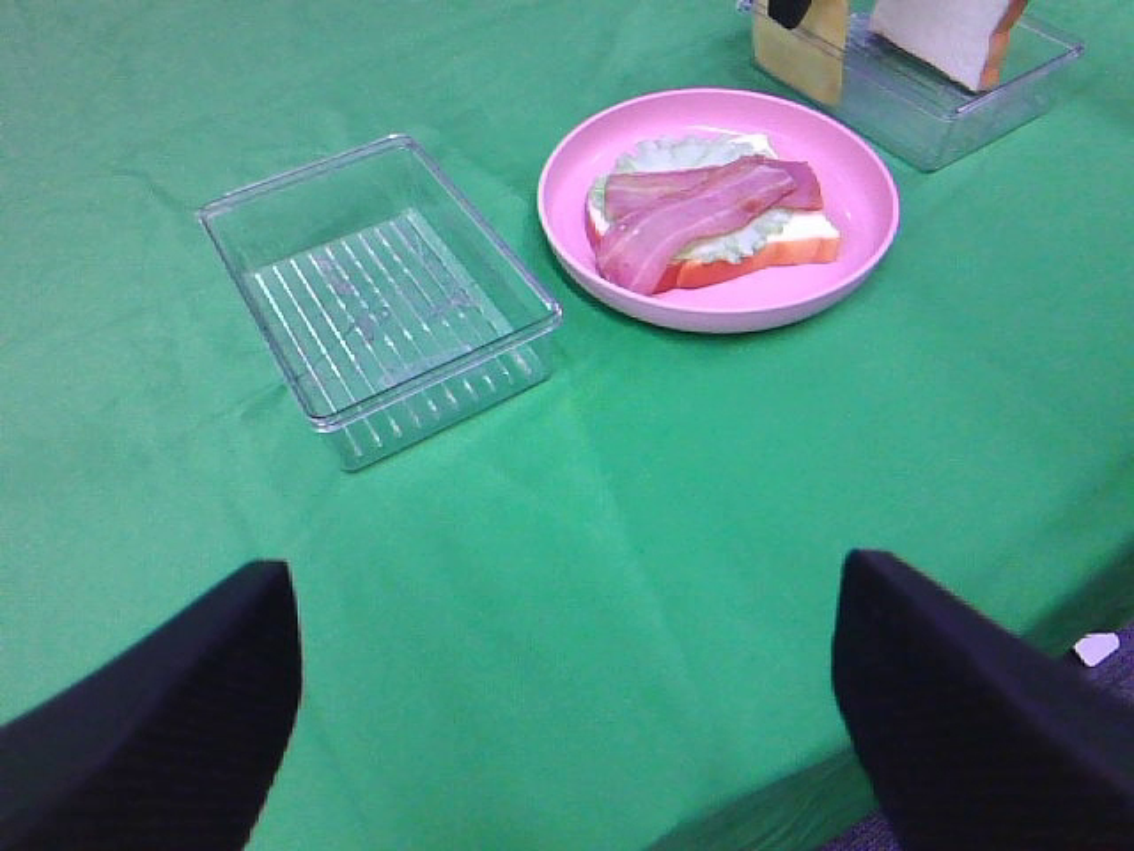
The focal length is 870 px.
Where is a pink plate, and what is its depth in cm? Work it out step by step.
Pixel: (860, 195)
Opposite edges: (539, 210), (897, 210)
Apparent size = 897 - 539 = 358 px
True size: about 20.7 cm
Depth = focal length * true size / apparent size = 870 * 20.7 / 358 = 50.3 cm
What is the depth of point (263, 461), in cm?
44.1
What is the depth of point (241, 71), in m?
0.686
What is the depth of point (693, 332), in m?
0.490
